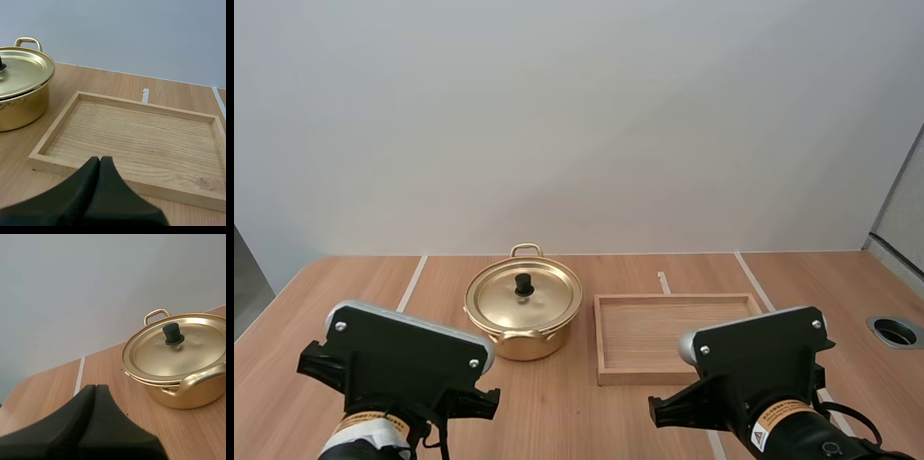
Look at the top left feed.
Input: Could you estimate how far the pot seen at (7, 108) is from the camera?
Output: 0.254 meters
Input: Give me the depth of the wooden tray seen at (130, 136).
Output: 0.282 meters
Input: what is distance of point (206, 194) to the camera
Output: 0.199 meters
